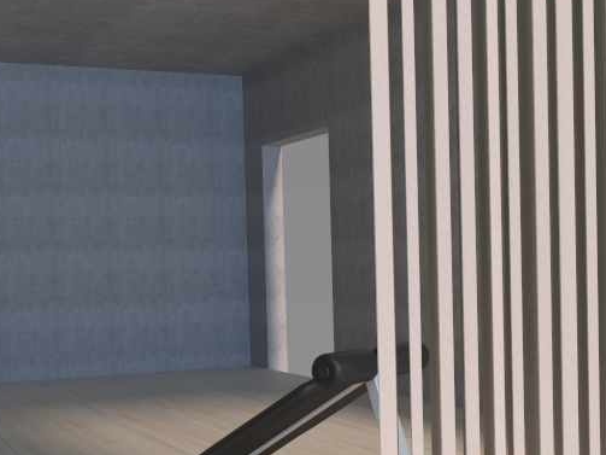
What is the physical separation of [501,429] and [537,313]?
0.12 meters

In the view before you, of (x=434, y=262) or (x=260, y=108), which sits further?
(x=260, y=108)

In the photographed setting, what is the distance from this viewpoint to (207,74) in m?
10.2

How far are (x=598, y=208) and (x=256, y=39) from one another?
25.5 ft

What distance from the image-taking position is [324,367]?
2437 mm

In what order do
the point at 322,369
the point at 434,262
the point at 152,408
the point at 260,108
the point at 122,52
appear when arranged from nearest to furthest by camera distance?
1. the point at 434,262
2. the point at 322,369
3. the point at 152,408
4. the point at 122,52
5. the point at 260,108

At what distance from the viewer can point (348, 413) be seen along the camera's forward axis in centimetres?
675

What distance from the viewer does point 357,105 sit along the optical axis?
8158 millimetres

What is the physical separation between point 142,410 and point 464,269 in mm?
6396

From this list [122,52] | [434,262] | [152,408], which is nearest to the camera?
[434,262]

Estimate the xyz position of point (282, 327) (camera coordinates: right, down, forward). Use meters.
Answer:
(-0.19, 0.93, 9.95)

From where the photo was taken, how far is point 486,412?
1066 mm

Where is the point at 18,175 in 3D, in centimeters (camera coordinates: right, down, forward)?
(-248, -44, 950)

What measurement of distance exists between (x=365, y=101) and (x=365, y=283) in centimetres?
135

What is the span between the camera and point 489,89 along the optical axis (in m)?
1.03

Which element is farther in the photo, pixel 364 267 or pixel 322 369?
pixel 364 267

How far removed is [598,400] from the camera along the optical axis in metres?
1.07

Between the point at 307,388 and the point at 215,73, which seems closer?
the point at 307,388

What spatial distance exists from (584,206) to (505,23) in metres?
0.20

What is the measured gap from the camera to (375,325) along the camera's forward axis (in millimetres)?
7913

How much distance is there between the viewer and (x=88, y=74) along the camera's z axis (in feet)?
32.1

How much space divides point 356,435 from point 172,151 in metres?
4.83

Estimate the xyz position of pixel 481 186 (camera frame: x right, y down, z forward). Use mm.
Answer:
(180, -41, 1075)
